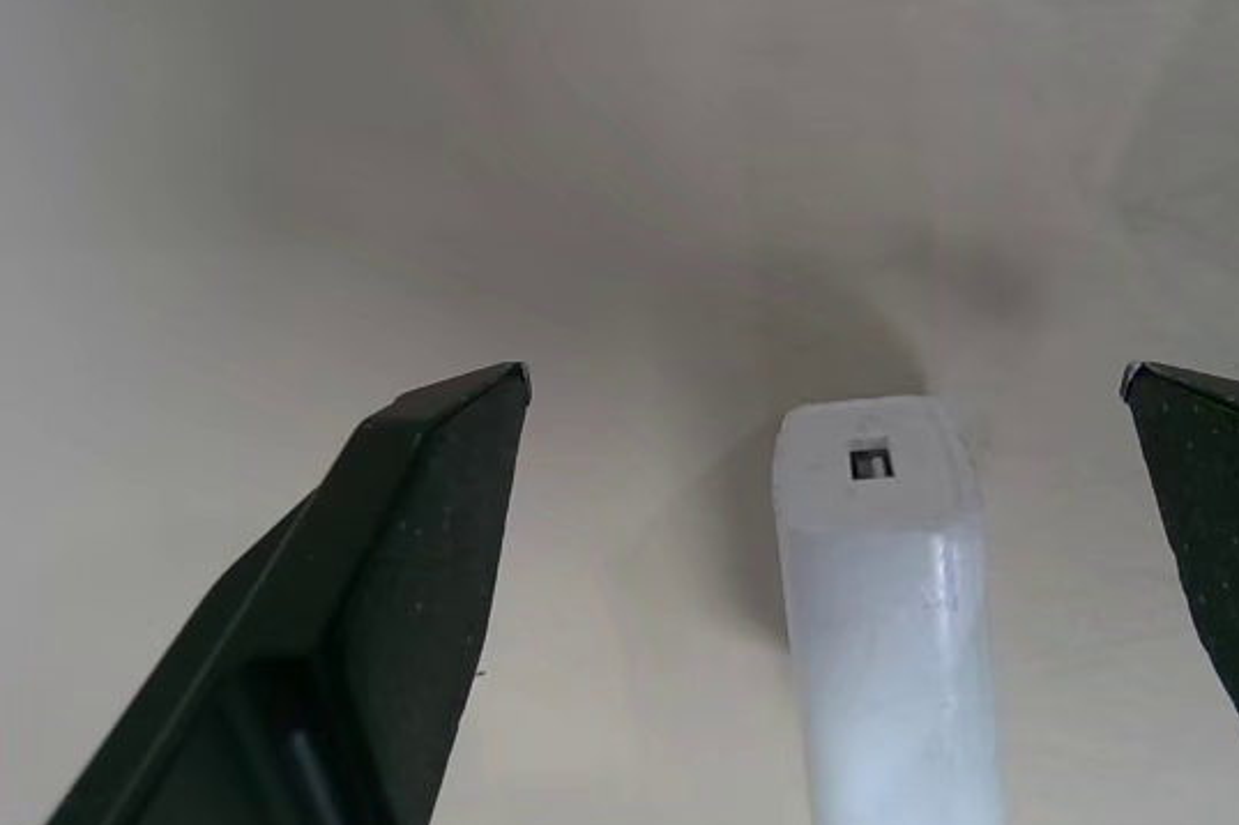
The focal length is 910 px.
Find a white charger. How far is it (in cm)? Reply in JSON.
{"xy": [878, 505], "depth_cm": 10.3}
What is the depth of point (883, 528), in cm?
10.1
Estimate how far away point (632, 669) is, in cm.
14.3
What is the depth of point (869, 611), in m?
0.102
